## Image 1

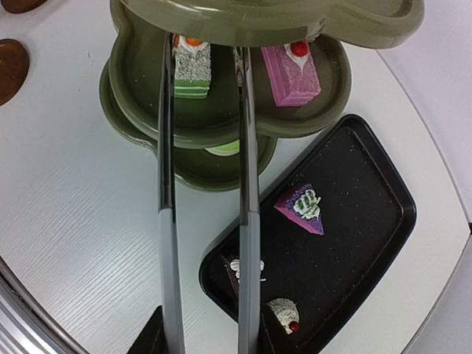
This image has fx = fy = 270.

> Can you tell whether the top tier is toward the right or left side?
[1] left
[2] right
2
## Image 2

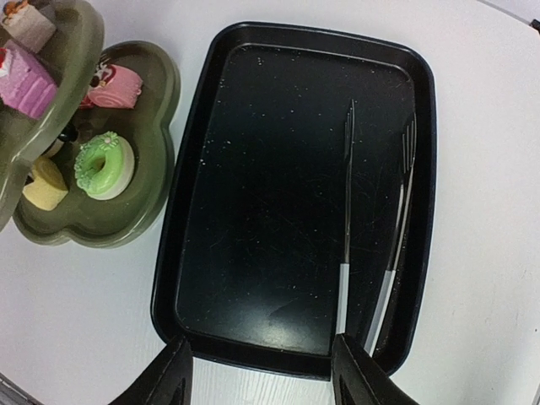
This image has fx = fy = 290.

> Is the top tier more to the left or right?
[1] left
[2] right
1
